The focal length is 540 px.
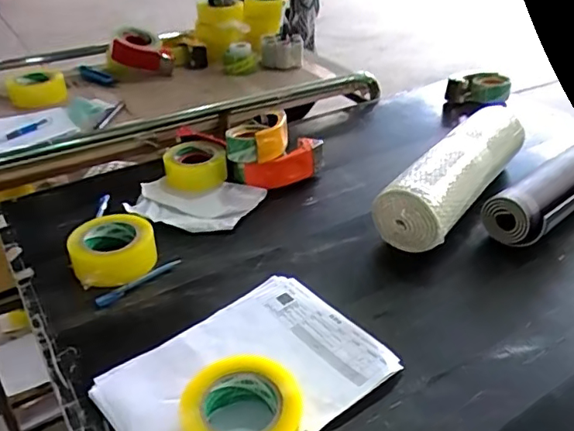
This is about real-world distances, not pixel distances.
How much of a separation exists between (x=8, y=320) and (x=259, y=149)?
3.480 ft

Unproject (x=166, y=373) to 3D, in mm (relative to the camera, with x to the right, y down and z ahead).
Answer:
(-145, 190, 652)

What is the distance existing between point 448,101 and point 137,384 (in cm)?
103.5

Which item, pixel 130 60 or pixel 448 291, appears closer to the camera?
pixel 448 291

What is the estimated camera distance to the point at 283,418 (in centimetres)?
53.7

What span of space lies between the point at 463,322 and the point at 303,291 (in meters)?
0.22

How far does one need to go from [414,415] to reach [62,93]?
105.4cm

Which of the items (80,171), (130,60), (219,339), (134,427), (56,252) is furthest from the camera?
(130,60)

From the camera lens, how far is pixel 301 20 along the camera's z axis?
200.7 centimetres

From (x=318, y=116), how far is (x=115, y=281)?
0.71m

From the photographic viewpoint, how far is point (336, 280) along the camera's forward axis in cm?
78.8

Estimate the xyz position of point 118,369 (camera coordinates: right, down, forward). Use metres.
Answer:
(-0.204, 0.187, 0.659)

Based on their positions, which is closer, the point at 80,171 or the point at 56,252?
the point at 56,252

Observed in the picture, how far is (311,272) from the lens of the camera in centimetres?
80.4

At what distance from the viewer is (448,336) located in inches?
27.75

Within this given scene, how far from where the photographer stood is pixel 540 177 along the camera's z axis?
0.91 metres

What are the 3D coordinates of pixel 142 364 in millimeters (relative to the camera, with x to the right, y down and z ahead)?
(-178, 183, 667)

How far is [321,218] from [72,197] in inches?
18.87

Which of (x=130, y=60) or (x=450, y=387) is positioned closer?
(x=450, y=387)

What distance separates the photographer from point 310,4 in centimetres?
202.5

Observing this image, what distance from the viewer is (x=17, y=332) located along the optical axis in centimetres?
157.9

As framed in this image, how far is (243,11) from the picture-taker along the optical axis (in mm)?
1504

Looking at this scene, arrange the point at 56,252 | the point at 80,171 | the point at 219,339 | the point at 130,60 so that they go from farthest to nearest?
the point at 130,60
the point at 80,171
the point at 56,252
the point at 219,339
